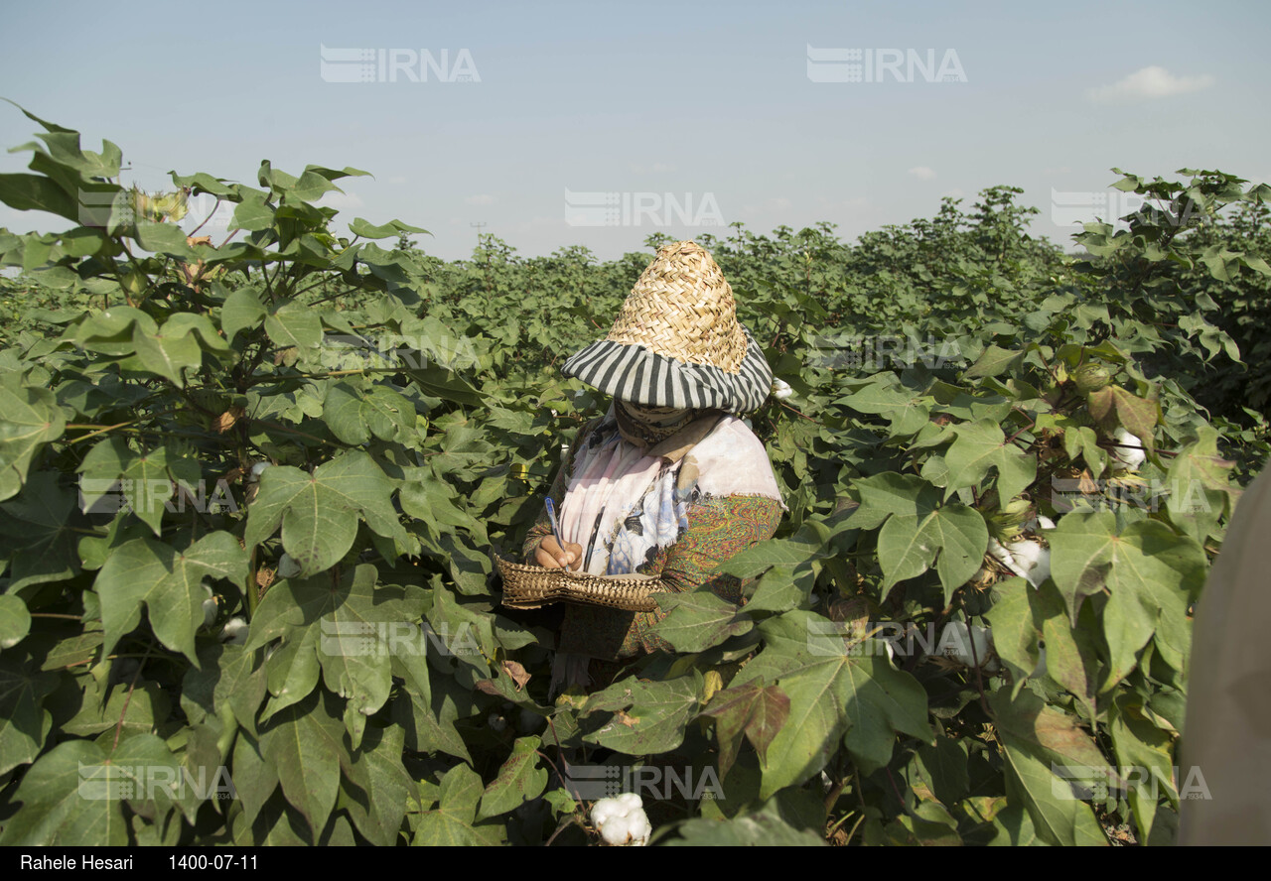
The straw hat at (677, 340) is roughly 0.38 meters across.
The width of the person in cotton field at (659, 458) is 0.42 meters.
